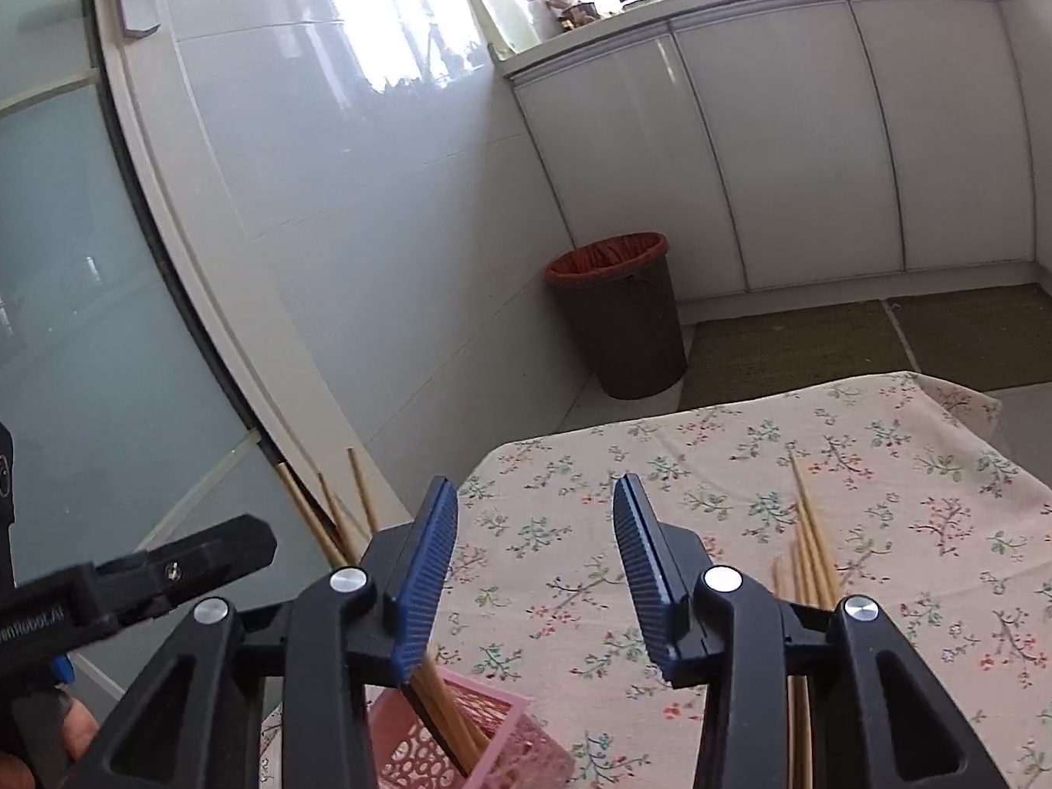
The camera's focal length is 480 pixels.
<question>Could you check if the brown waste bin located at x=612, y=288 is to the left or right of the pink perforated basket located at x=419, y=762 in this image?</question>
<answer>right</answer>
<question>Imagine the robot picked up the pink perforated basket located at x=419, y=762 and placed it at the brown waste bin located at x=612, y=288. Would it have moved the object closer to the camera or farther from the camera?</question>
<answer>farther</answer>
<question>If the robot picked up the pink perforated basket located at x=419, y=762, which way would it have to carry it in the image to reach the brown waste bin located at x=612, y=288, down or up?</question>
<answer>up</answer>
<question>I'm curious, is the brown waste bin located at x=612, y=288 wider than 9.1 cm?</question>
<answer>yes</answer>
